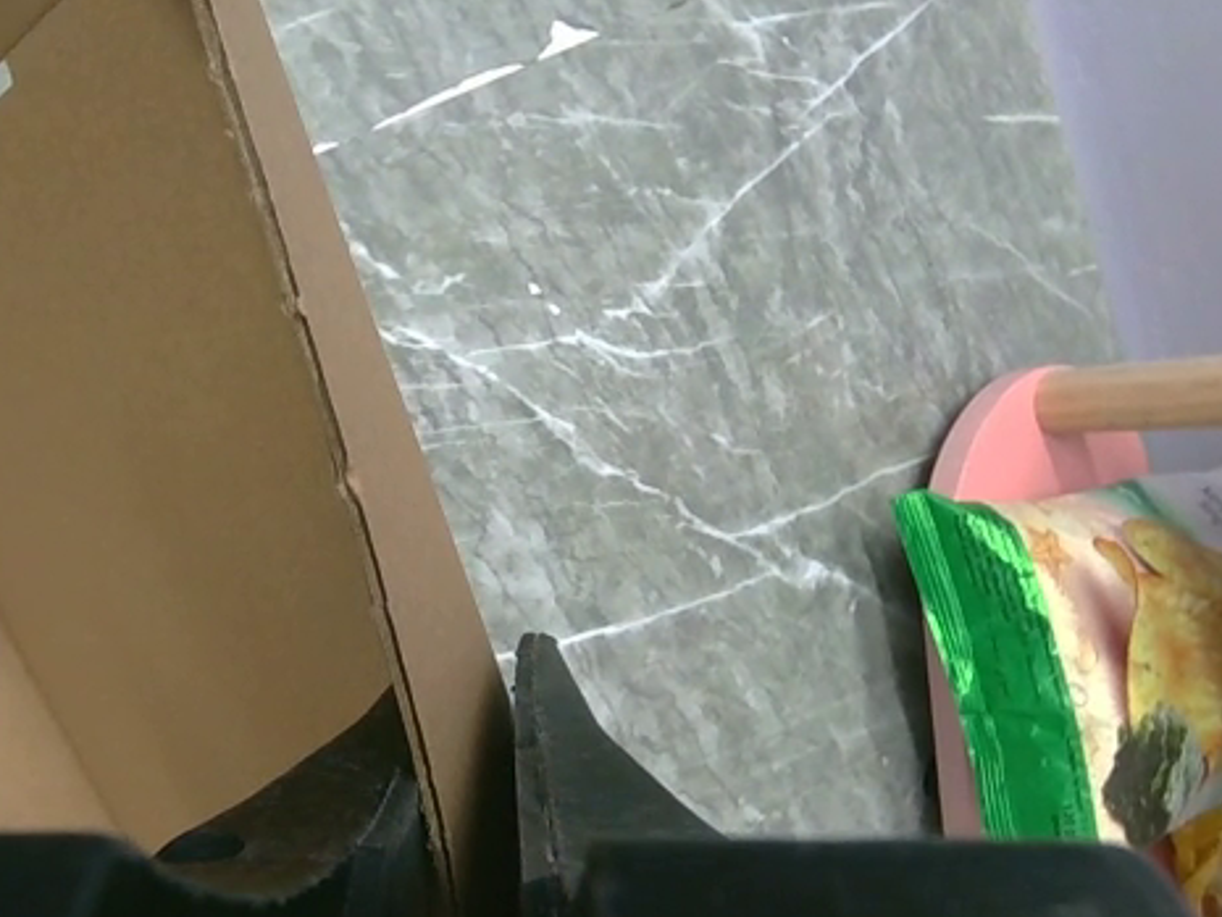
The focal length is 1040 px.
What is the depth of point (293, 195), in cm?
11.3
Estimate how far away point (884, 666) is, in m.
0.468
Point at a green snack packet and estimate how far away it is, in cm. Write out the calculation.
Pixel: (1141, 634)
Edge pixels: (1119, 484), (1177, 826)
Span in the image = sqrt((1177 - 1119)^2 + (826 - 484)^2) = 347 px
Actual span ≈ 14.4 cm
Distance from the camera = focal length * actual span / span in the image = 1040 * 14.4 / 347 = 43.2 cm
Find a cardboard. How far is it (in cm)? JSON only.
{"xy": [53, 534], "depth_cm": 22.8}
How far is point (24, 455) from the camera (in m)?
0.219
